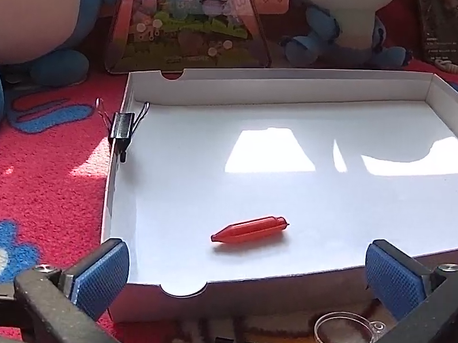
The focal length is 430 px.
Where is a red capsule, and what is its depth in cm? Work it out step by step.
Pixel: (250, 230)
Edges: (211, 240), (287, 223)
Size in pixels = √((287 − 211)² + (240 − 223)²) = 78 px
Actual size ≈ 4.7 cm
Depth = focal length × actual size ÷ size in pixels = 430 × 4.7 ÷ 78 = 25.9 cm
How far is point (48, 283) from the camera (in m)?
0.090
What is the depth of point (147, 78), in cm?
36.4
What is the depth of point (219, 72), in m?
0.375
